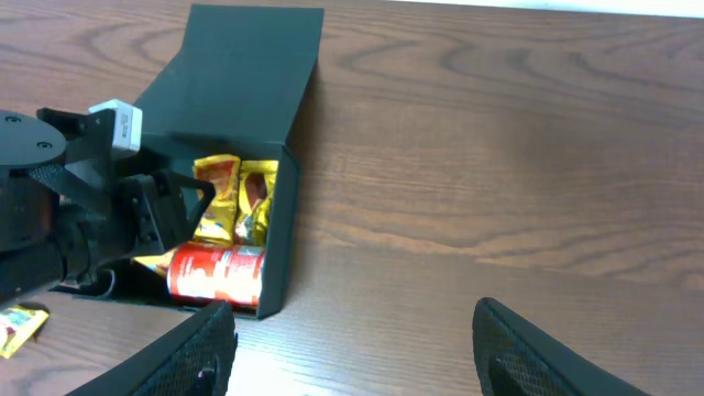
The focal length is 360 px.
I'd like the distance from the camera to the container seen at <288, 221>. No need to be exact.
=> ~0.43 meters
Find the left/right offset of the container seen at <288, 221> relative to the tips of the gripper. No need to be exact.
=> 0.07 meters left
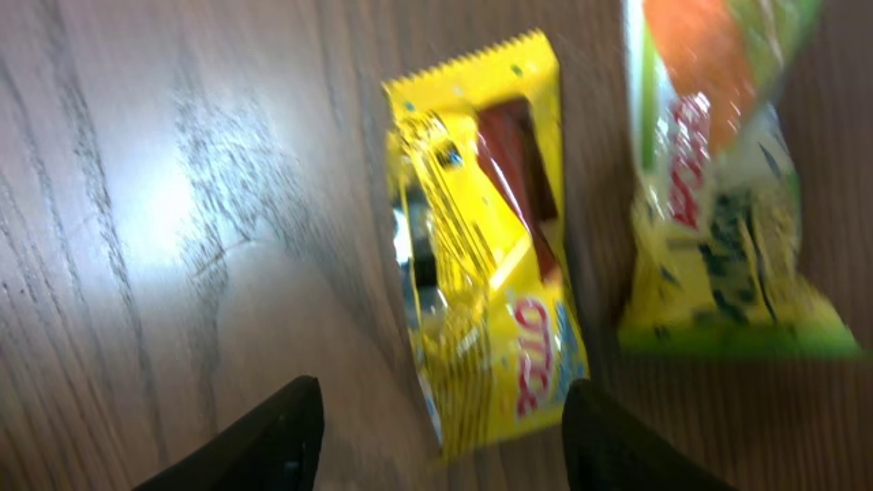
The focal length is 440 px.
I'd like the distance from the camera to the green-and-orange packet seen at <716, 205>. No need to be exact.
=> ~0.11 meters
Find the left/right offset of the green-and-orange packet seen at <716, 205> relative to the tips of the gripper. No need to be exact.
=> 0.07 meters right
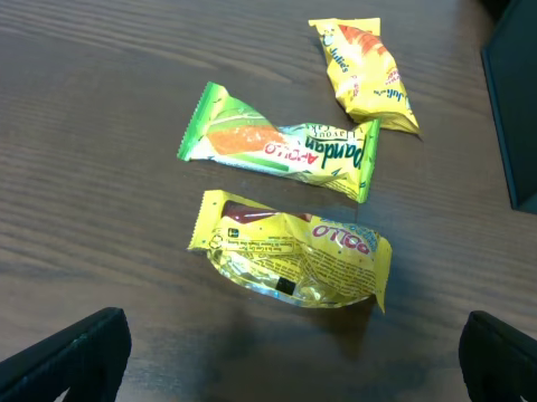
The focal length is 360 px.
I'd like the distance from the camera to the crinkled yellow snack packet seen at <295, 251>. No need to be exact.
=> ~0.19 meters
